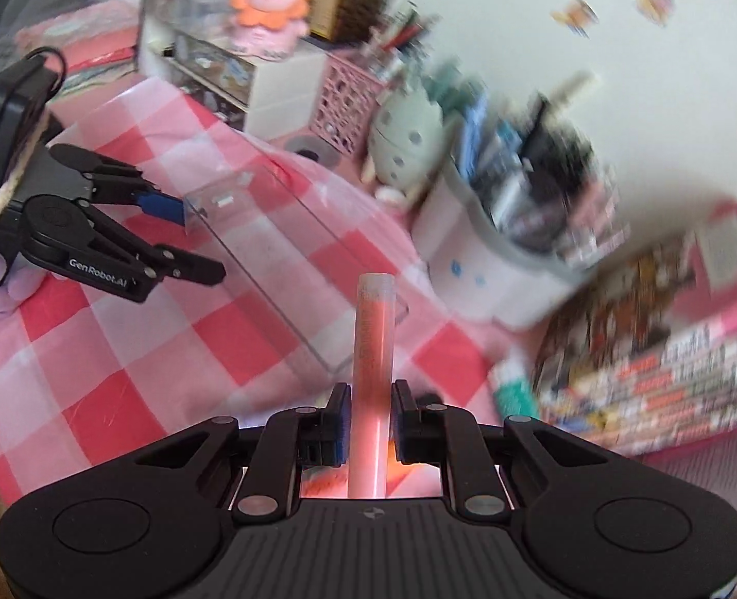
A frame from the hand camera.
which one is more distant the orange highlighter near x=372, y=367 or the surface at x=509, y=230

The surface at x=509, y=230

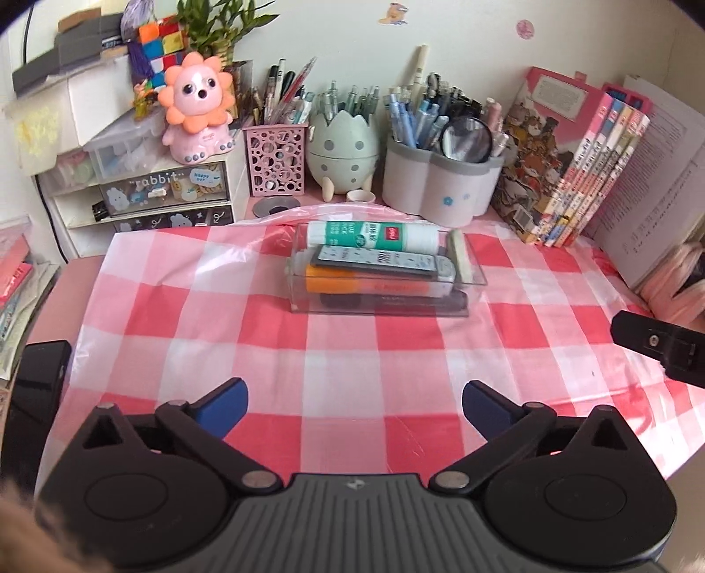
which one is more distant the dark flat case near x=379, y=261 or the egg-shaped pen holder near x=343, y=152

The egg-shaped pen holder

